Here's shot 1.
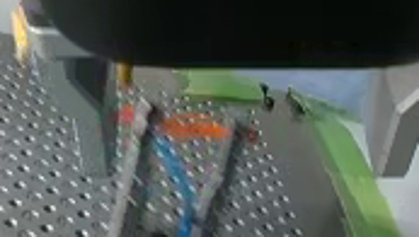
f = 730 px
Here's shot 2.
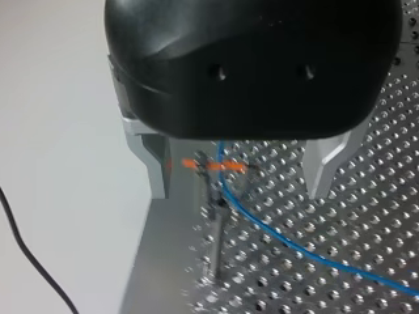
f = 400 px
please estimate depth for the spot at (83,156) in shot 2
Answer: Approx. 17 inches
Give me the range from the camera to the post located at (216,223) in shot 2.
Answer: Approx. 10 inches
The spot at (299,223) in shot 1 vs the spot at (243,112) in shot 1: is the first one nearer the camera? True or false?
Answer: True
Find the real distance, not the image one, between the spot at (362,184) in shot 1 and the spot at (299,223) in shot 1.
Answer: Approx. 4 inches
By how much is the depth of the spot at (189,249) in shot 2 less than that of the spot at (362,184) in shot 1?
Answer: 9 inches
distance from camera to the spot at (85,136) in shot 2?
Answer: Approx. 17 inches
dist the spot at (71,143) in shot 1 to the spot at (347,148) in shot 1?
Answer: Approx. 10 inches
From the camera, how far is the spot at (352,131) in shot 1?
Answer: Approx. 26 inches
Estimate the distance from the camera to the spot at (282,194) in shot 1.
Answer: Approx. 21 inches
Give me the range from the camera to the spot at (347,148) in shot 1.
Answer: Approx. 25 inches
